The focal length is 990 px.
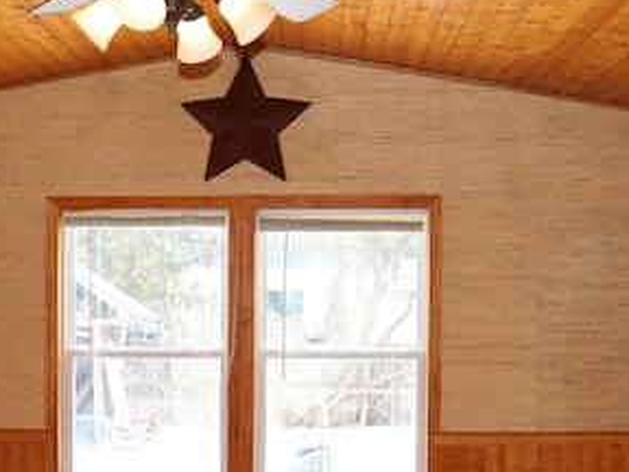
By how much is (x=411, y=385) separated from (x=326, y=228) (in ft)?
2.89

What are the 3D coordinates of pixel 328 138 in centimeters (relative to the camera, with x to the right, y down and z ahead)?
(7, -47, 487)

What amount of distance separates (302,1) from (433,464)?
9.10 feet

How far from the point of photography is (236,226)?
15.8 ft

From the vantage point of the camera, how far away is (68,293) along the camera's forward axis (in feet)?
16.1

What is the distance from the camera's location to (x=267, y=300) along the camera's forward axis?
4.87 meters

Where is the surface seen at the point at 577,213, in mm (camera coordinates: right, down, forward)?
(1263, -104, 4862)

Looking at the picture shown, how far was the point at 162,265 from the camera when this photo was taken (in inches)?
192

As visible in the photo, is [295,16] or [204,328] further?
[204,328]

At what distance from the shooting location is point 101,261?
16.1ft

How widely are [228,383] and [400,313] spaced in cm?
92

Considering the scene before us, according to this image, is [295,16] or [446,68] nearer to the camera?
[295,16]

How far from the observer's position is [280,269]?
4.88 m

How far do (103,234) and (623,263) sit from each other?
254cm

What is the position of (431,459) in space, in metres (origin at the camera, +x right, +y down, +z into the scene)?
(0.56, 1.08, 4.76)

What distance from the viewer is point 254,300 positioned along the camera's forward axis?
15.8ft

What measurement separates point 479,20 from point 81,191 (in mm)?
2110

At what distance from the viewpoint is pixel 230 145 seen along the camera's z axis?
4.84 meters

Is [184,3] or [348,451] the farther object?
[348,451]

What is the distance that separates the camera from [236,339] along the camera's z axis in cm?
480

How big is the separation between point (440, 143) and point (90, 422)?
2209 mm
